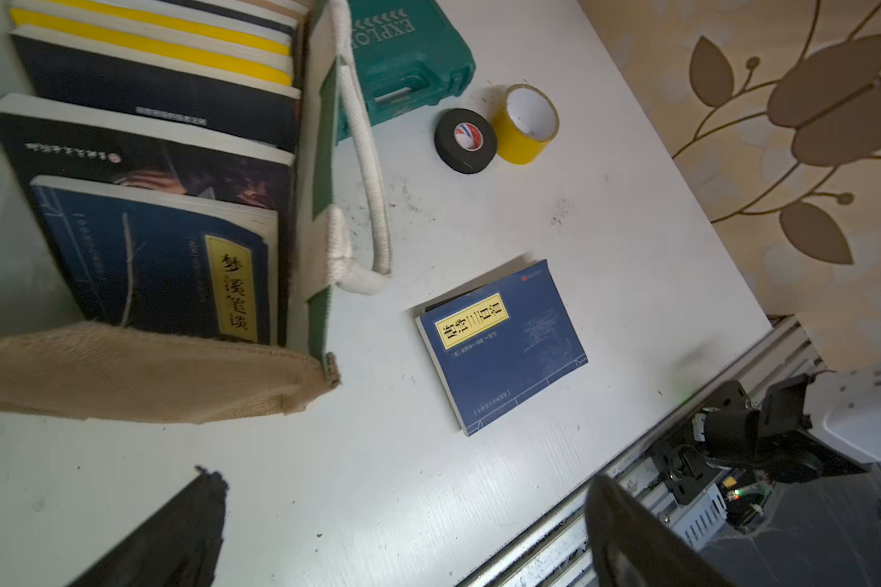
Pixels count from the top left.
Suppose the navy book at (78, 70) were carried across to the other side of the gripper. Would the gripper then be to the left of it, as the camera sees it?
yes
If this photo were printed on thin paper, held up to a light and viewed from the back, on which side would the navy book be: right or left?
right
